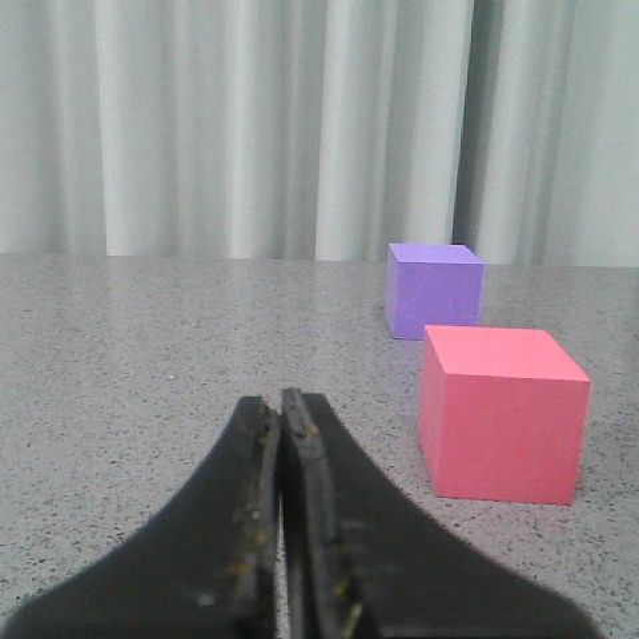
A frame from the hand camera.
the pinkish-red cube at column 503, row 393 width estimate (centimeters) = 7.6
the pinkish-red cube at column 503, row 393 z-depth (centimeters) = 27.7
